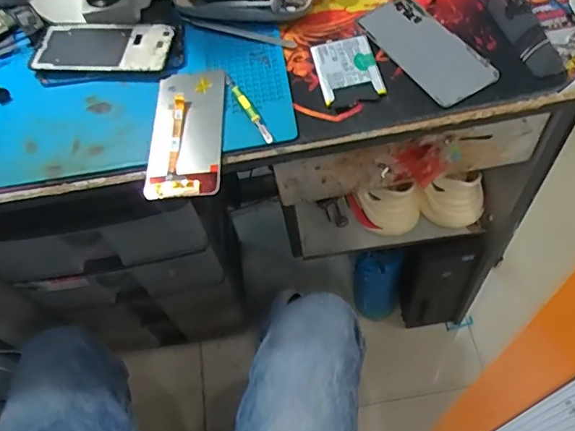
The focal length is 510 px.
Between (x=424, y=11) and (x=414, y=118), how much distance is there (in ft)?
0.505

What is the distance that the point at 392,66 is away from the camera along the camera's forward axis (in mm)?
543

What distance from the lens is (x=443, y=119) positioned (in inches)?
19.75

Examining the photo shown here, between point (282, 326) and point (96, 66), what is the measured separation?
34.8cm

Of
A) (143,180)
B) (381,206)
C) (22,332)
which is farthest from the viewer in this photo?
(22,332)

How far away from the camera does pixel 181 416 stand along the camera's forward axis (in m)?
1.081

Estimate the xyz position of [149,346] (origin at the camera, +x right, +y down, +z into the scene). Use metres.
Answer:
(-0.308, 0.292, 1.127)

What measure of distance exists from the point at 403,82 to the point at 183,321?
2.358ft

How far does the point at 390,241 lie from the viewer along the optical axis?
798mm

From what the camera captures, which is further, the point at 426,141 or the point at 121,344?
the point at 121,344

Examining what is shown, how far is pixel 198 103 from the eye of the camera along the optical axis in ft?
1.755

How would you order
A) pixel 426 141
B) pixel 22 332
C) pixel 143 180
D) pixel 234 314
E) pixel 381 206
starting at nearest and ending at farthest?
pixel 143 180, pixel 426 141, pixel 381 206, pixel 22 332, pixel 234 314

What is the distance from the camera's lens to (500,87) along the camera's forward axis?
0.512 m

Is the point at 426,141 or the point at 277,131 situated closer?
the point at 277,131

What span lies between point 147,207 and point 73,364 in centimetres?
22.2

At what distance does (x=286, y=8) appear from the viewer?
1.892 ft

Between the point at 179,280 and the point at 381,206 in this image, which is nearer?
the point at 381,206

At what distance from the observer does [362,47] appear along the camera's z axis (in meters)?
0.556

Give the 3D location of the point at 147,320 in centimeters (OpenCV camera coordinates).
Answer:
(-29.1, 22.0, 105.7)

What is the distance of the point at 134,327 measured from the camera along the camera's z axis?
3.317ft

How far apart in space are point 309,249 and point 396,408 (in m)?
0.447

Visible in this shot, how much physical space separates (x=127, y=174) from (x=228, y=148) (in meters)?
0.101

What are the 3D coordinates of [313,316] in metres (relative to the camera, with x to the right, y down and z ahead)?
(0.029, 0.113, 0.562)
